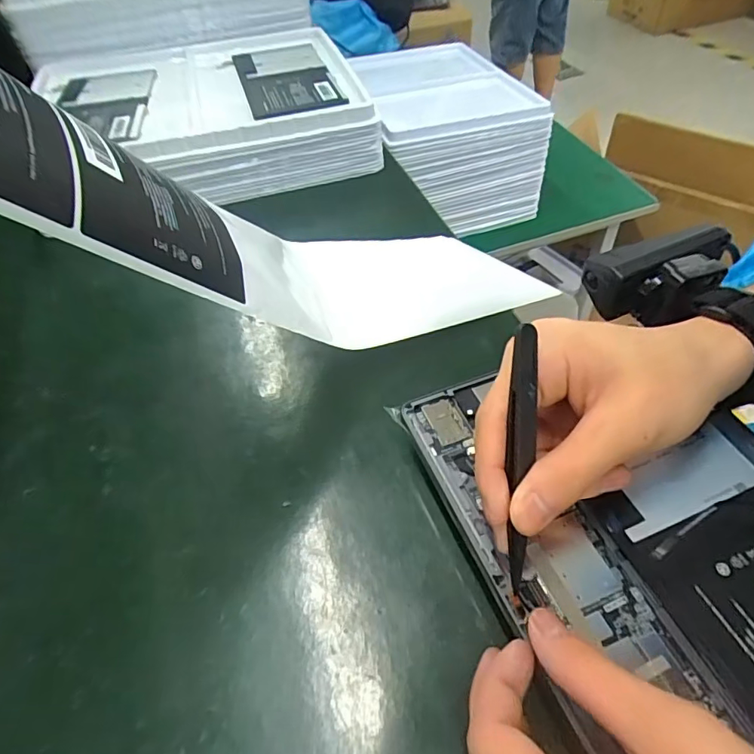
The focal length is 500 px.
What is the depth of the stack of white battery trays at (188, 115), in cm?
53.6
